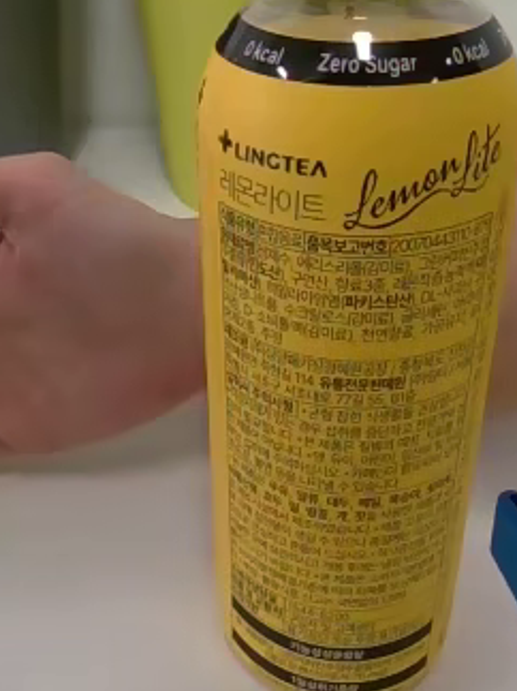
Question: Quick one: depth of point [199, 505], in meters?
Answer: 0.288 meters.

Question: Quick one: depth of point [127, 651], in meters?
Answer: 0.242 meters.

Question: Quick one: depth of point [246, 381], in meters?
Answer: 0.172 meters.

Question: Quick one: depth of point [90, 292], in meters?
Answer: 0.244 meters.

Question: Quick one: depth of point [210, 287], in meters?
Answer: 0.173 meters.

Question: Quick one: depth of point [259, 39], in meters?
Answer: 0.141 meters.

